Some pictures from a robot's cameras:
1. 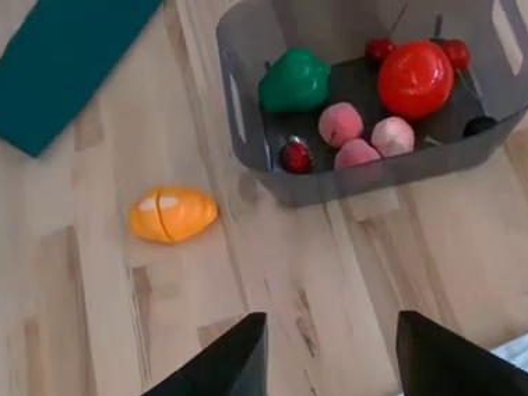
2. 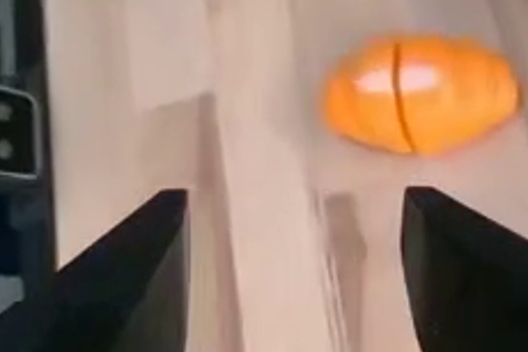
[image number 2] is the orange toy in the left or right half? right
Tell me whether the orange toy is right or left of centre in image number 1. left
